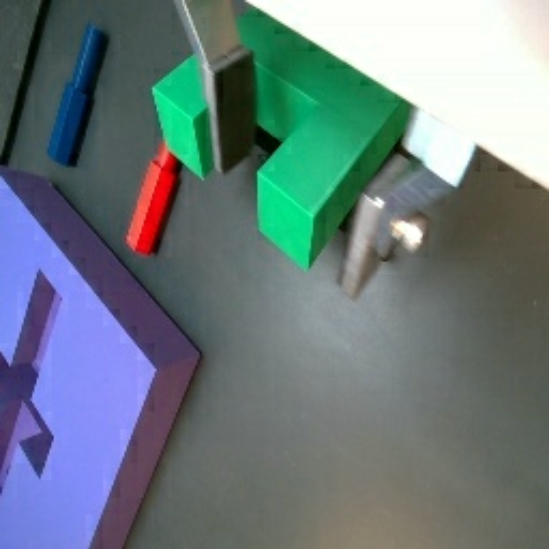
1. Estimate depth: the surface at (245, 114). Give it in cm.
Approx. 16 centimetres
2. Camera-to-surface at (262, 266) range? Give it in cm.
Approx. 25 centimetres
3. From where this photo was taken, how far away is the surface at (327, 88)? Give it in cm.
Approx. 17 centimetres
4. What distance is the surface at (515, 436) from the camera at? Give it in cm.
Approx. 18 centimetres
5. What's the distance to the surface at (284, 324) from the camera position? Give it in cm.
Approx. 24 centimetres
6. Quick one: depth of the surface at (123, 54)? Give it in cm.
Approx. 31 centimetres
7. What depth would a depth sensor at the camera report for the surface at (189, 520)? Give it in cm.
Approx. 27 centimetres
